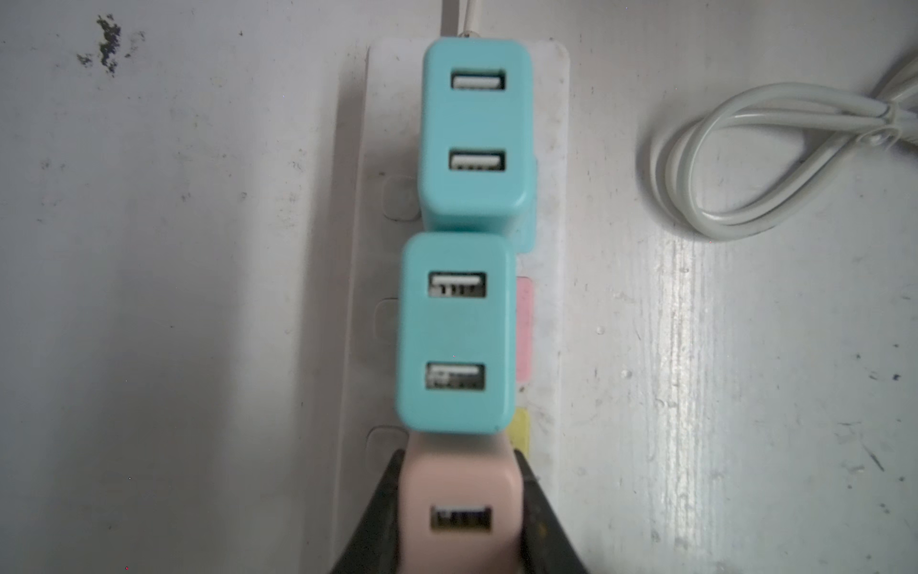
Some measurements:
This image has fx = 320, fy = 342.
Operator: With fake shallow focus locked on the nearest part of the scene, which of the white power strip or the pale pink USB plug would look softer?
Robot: The white power strip.
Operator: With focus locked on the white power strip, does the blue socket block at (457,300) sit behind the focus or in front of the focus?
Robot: In front of the focus.
